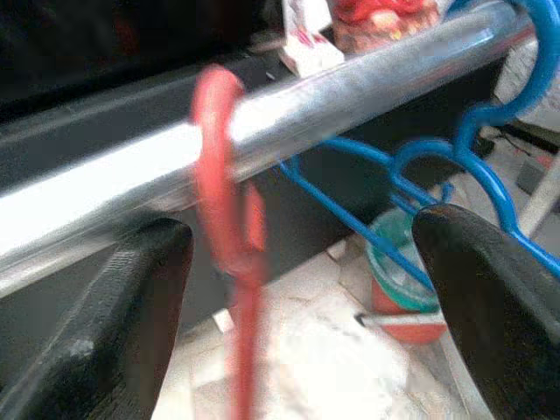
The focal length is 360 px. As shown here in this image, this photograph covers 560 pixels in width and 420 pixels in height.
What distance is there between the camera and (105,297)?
0.207 feet

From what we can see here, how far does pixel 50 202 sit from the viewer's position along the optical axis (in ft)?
0.249

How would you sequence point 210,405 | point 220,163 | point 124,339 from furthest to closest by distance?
point 210,405
point 220,163
point 124,339

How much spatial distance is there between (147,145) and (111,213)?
0.68 inches

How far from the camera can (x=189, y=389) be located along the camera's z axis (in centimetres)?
79.4

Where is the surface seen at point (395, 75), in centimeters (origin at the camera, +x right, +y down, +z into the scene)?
(3.2, -3.8, 10.3)

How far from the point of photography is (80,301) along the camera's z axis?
63mm

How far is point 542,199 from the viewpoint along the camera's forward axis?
0.386 metres

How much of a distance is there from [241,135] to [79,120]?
52.7 centimetres

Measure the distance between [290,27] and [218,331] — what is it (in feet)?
2.322

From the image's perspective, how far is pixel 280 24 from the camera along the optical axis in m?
0.707

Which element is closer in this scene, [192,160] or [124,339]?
[124,339]

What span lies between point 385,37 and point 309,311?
64.2cm

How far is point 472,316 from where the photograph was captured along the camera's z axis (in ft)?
0.244

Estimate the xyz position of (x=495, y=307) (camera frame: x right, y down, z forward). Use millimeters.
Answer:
(40, 18, 67)

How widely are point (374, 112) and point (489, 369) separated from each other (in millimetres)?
71

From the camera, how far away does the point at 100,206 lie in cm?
7.7

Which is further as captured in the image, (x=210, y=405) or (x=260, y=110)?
(x=210, y=405)

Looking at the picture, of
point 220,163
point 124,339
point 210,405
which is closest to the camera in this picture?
point 124,339

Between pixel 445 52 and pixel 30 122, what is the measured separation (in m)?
0.567

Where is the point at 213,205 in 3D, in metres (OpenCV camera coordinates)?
(-0.016, -0.001, 0.082)

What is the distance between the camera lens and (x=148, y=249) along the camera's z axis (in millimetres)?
79
